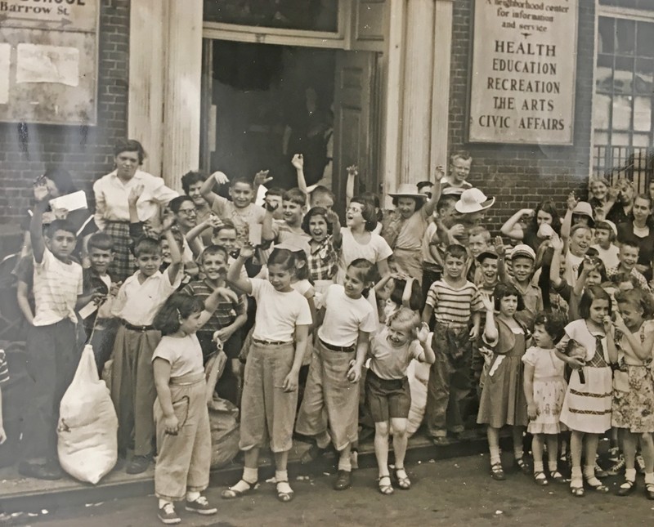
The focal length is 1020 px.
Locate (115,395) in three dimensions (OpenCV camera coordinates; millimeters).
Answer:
(-1303, 816, 6305)

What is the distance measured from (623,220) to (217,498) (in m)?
3.91

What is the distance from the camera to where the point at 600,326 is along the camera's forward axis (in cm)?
691

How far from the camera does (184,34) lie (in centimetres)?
685

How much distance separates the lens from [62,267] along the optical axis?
615 cm

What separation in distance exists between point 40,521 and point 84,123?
2440mm

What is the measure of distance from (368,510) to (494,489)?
40.4 inches

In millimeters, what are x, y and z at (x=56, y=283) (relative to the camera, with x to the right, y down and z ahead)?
(-1619, 122, 6129)

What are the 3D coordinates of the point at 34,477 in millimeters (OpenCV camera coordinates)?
(-1731, 1269, 6059)

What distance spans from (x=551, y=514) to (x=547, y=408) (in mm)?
750

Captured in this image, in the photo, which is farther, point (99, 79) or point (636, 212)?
point (636, 212)

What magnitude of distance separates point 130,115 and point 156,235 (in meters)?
0.80

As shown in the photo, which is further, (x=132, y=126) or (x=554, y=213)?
(x=554, y=213)

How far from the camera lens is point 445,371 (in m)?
7.35

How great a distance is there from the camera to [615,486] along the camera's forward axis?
277 inches

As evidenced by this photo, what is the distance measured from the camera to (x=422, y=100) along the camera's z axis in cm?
766

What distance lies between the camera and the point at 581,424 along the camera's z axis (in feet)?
22.4

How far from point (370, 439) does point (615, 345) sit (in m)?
1.81

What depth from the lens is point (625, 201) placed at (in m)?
8.09

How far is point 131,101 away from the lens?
6602 mm

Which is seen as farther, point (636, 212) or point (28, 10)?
point (636, 212)
